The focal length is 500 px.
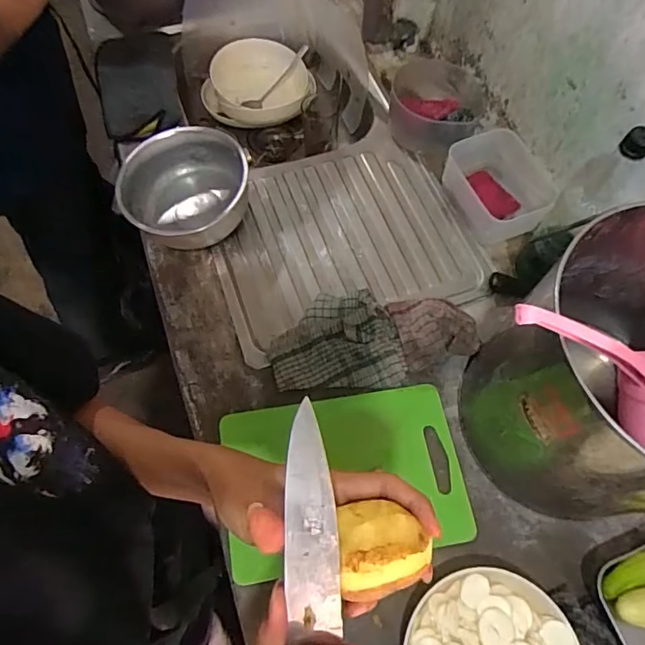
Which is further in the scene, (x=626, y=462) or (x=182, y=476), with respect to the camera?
(x=626, y=462)

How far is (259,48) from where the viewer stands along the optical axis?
984 millimetres

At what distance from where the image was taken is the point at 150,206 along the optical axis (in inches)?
30.87

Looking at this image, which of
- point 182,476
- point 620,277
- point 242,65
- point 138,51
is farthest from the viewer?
point 242,65

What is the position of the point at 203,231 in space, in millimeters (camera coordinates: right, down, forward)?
(-163, -125, 679)

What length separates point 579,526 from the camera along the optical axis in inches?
24.46

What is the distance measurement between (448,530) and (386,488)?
0.34m

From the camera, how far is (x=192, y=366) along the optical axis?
26.71 inches

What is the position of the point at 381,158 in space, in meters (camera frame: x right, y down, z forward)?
(0.101, -0.281, 0.855)

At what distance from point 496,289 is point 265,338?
0.35 metres

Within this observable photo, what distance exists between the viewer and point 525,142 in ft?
2.60

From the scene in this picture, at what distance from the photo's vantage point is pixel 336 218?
79.5cm

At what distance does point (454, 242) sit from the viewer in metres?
0.80

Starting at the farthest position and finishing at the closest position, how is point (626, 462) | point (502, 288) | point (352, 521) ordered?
point (502, 288) → point (626, 462) → point (352, 521)

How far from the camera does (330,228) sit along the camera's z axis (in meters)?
0.79

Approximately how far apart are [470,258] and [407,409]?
0.28 m

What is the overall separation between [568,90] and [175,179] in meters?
0.58

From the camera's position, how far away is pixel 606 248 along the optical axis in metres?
0.55

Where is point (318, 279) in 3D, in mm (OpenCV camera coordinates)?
(-6, -64, 742)

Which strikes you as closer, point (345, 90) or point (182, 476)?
point (182, 476)

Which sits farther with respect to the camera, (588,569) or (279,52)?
(279,52)

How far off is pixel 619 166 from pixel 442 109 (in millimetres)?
318

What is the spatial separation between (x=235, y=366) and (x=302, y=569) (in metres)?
0.42
